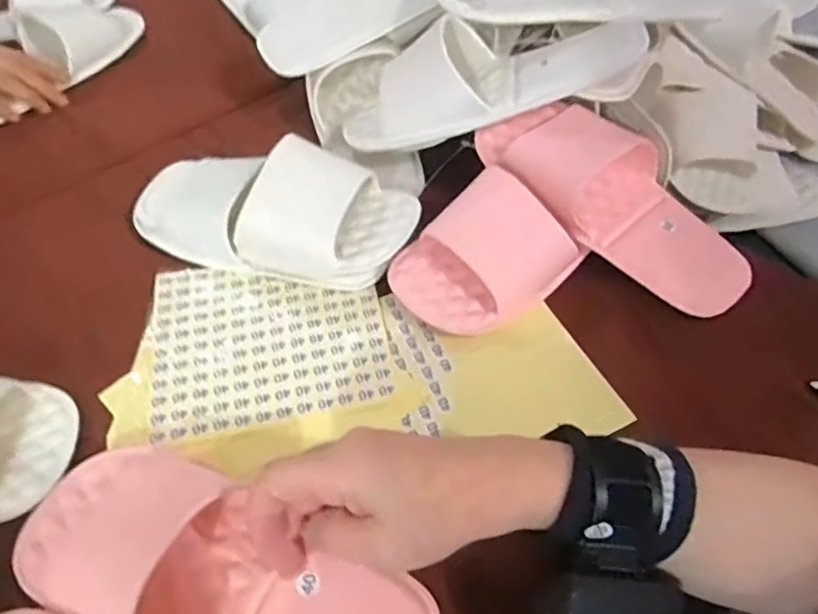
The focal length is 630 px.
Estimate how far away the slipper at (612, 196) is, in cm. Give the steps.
Edges: (517, 115), (738, 300)
Real size across the view ≈ 22.2 cm
Size in pixels = √((738 − 517)² + (300 − 115)²) = 288 px
Depth = focal length × real size ÷ size in pixels = 630 × 22.2 ÷ 288 = 48.6 cm
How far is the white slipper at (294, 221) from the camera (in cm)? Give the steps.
Edges: (148, 183), (414, 230)
Real size across the view ≈ 21.3 cm
Size in pixels = √((414 − 148)² + (230 − 183)²) = 270 px
Depth = focal length × real size ÷ size in pixels = 630 × 21.3 ÷ 270 = 49.7 cm
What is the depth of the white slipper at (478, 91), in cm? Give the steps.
Edges: (343, 135), (646, 27)
Real size across the view ≈ 26.6 cm
Size in pixels = √((646 − 343)² + (135 − 27)²) = 322 px
Depth = focal length × real size ÷ size in pixels = 630 × 26.6 ÷ 322 = 52.0 cm
